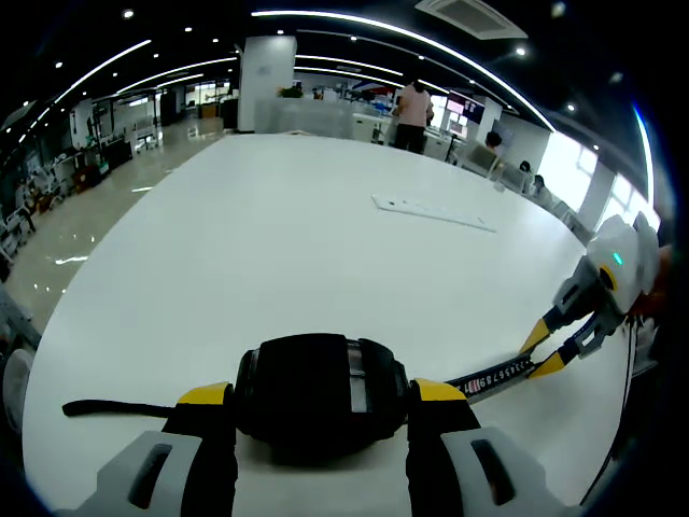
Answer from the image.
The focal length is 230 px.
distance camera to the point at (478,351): 185 millimetres.
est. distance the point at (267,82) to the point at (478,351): 5850 millimetres.
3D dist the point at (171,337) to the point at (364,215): 297 millimetres.
